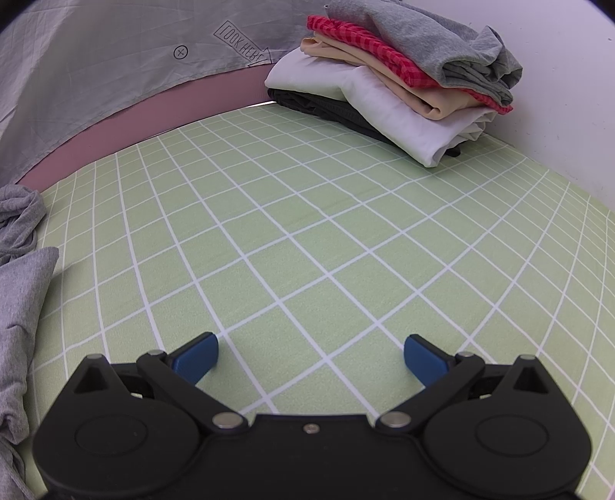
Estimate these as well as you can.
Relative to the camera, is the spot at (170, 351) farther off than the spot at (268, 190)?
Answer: Nope.
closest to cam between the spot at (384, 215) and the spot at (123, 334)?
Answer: spot at (123, 334)
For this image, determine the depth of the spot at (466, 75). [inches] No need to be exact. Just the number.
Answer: 9
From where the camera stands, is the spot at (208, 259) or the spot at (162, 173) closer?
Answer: spot at (208, 259)
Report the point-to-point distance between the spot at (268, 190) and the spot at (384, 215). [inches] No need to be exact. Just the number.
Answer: 4
